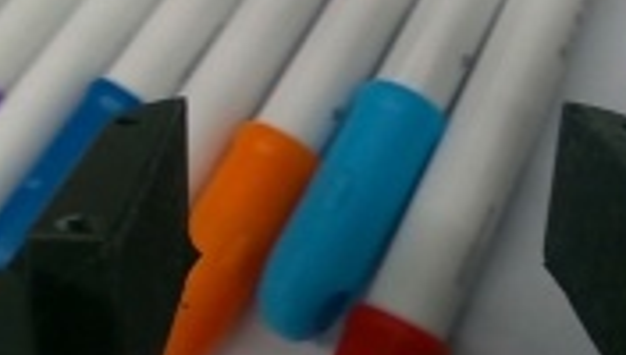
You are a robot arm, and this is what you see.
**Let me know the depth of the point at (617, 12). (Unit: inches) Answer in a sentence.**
The point at (617, 12) has a depth from the camera of 6.1 in.

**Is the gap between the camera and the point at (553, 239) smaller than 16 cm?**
Yes

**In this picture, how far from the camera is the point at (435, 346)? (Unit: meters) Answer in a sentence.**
Along the camera's viewing axis, the point at (435, 346) is 0.130 m out.

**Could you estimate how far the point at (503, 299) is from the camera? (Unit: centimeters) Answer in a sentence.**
The distance from the camera to the point at (503, 299) is 14.1 cm.

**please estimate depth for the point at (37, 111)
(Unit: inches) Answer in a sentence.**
In this image, the depth of the point at (37, 111) is roughly 6.2 in.

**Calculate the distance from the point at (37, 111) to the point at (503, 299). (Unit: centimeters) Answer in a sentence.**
The direct distance between the point at (37, 111) and the point at (503, 299) works out to 9.9 cm.

